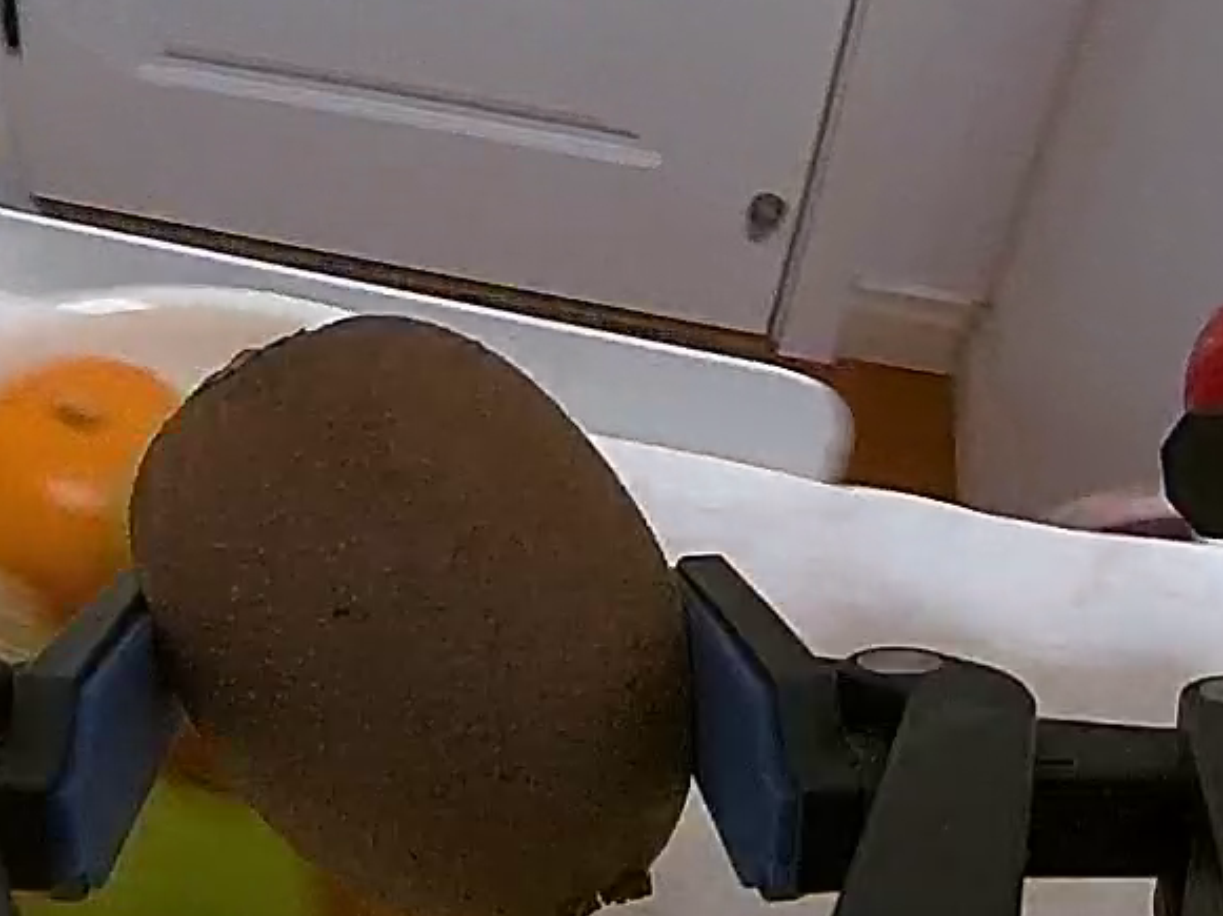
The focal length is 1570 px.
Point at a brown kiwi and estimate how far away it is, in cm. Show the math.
Position in the image: (409, 592)
Endpoints: (192, 712), (658, 546)
Apparent span = √((658 − 192)² + (712 − 546)²) = 495 px
Actual span ≈ 4.4 cm
Distance from the camera = focal length × actual span ÷ apparent span = 1570 × 4.4 ÷ 495 = 14.0 cm
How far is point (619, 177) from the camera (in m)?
1.445
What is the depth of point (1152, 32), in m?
1.043
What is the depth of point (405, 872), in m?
0.130
